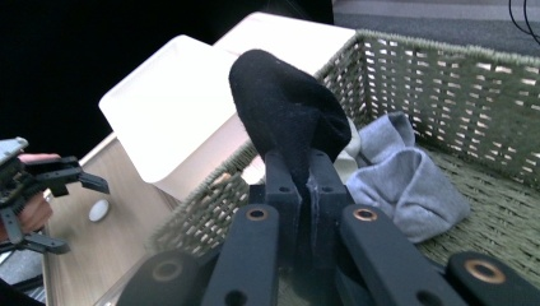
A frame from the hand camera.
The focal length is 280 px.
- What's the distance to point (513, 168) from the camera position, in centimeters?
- 23.4 centimeters.
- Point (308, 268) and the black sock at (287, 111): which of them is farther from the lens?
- The black sock at (287, 111) is further away.
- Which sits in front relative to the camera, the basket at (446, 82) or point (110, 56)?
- The basket at (446, 82), by the look of it.
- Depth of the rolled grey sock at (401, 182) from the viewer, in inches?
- 8.4 inches or so.
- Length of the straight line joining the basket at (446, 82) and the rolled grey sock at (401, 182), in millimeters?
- Roughly 91 millimeters in a straight line.
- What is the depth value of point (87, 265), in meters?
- Estimated at 0.376 meters.
